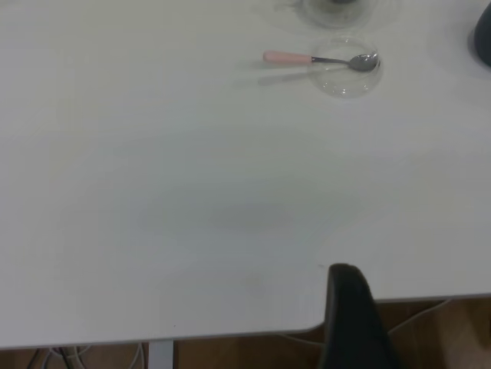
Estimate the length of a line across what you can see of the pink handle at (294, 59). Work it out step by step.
Physical size ≈ 5.9 cm
Edge pixels: (263, 56), (311, 61)
Size in the image = √((311 - 263)² + (61 - 56)²) = 48 px
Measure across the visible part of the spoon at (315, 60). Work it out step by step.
Physical size ≈ 14.1 cm
Edge pixels: (264, 60), (377, 62)
Size in the image = √((377 - 264)² + (62 - 60)²) = 113 px
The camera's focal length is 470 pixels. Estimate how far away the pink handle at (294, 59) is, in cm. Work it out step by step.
Distance = focal length × physical size / size in the image = 470 × 5.9 / 48 = 57.8 cm
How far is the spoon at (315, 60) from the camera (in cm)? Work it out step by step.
Distance = focal length × physical size / size in the image = 470 × 14.1 / 113 = 58.6 cm
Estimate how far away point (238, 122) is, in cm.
54.2
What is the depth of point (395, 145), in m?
0.53
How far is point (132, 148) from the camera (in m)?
0.53
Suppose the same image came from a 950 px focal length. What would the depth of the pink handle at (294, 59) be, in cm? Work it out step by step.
Distance = focal length × physical size / size in the image = 950 × 5.9 / 48 = 116.8 cm
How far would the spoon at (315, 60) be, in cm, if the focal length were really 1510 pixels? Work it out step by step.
Distance = focal length × physical size / size in the image = 1510 × 14.1 / 113 = 188.4 cm
